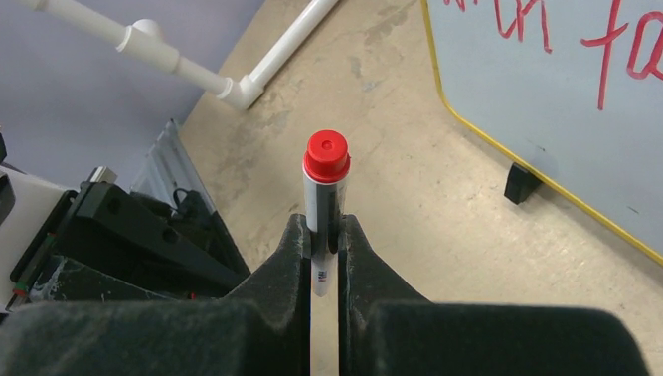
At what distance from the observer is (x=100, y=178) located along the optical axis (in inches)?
8.99

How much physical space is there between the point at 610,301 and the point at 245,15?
64.8 cm

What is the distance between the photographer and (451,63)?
0.317m

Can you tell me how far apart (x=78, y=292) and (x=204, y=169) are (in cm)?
45.7

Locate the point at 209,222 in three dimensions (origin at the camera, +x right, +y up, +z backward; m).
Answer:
(-0.162, -0.045, -0.572)

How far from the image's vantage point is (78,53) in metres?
0.628

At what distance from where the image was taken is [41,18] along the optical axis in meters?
0.583

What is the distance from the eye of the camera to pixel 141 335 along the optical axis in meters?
0.034

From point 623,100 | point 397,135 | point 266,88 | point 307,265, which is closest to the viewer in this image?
point 307,265

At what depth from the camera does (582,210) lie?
11.06 inches

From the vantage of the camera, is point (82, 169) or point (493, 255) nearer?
point (493, 255)

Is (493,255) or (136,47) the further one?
(136,47)

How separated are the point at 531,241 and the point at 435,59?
0.154 meters

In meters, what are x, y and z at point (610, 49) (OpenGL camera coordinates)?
(0.125, 0.062, -0.190)

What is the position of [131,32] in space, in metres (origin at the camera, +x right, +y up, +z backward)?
(-0.224, 0.175, -0.477)

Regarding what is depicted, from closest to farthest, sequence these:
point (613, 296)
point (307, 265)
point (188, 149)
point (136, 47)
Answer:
point (307, 265) < point (613, 296) < point (136, 47) < point (188, 149)

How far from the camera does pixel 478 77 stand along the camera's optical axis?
11.66 inches

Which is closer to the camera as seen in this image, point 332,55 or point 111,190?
point 111,190

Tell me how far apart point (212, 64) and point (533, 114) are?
590mm

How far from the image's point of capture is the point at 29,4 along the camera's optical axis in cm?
41.9

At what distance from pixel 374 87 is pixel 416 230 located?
0.566ft

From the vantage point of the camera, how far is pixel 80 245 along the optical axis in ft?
0.684

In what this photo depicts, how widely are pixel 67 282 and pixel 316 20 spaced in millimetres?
451
